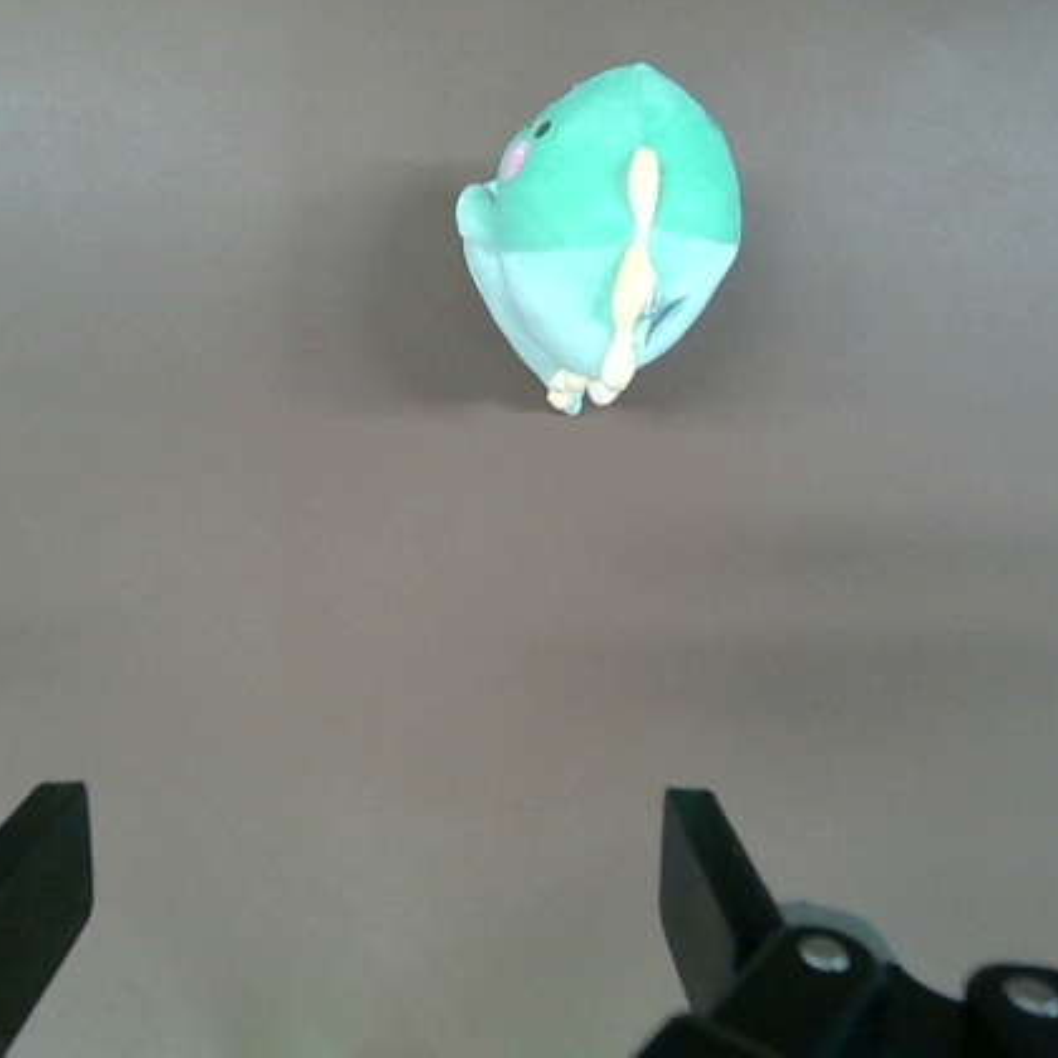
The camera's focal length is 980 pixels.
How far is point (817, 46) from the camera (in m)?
0.538
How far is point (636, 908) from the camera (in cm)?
62.9
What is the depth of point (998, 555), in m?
0.589
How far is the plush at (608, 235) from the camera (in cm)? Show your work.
Physical size ≈ 10.7 cm
Edges: (516, 134), (689, 324)
Apparent size = √((689 - 516)² + (324 - 134)²) = 257 px
Depth = focal length × physical size / apparent size = 980 × 10.7 / 257 = 40.8 cm
